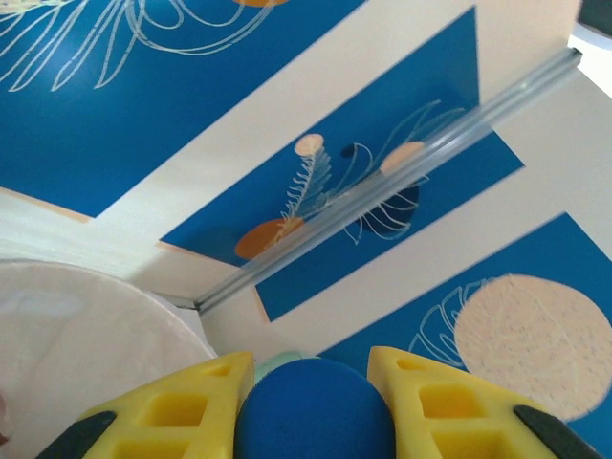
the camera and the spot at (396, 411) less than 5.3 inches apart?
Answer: Yes.
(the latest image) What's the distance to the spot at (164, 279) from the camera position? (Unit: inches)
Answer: 30.5
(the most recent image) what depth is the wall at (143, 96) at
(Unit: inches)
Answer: 16.7
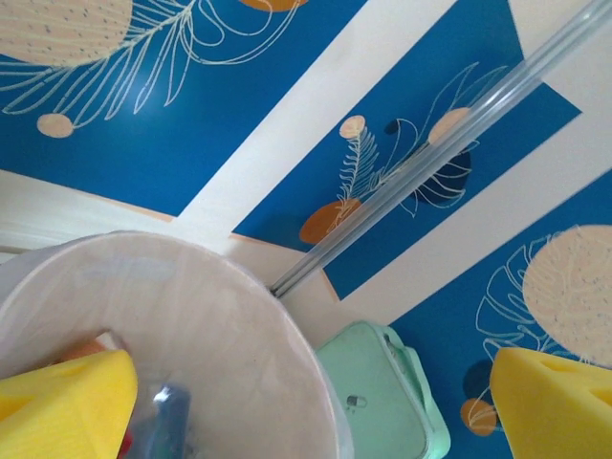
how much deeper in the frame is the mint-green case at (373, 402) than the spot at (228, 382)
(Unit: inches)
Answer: 10.2
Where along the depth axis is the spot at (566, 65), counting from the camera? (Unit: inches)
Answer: 27.7
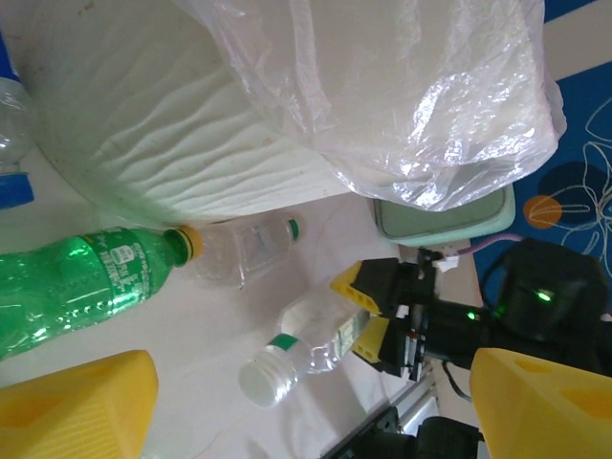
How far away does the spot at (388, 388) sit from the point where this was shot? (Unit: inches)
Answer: 24.1
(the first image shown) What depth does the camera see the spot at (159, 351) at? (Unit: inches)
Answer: 12.1
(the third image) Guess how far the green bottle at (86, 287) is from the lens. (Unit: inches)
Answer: 8.7
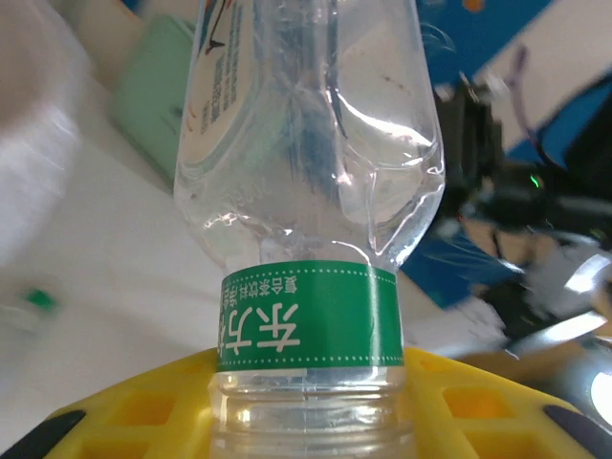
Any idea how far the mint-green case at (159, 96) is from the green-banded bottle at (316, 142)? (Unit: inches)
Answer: 23.9
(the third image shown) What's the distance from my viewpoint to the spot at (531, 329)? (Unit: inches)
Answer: 11.7
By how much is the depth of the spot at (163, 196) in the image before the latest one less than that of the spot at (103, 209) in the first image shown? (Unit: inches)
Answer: 11.2
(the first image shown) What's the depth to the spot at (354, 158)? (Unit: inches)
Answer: 27.9
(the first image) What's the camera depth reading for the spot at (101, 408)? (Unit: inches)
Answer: 2.5
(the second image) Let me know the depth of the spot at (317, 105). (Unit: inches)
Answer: 23.4
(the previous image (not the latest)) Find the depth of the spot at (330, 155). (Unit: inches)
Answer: 6.9
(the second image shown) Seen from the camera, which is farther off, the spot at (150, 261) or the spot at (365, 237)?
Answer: spot at (365, 237)
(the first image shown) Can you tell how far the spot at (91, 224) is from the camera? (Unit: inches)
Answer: 21.8
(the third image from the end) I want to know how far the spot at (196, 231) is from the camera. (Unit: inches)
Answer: 27.7
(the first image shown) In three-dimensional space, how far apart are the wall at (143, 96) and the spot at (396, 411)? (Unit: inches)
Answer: 17.8
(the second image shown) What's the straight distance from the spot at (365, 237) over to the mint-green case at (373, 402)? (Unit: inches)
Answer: 14.7
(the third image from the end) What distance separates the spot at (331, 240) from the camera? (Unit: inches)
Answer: 36.2
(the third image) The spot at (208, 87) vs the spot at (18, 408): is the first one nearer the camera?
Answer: No.
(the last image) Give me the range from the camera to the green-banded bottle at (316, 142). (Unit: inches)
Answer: 3.2
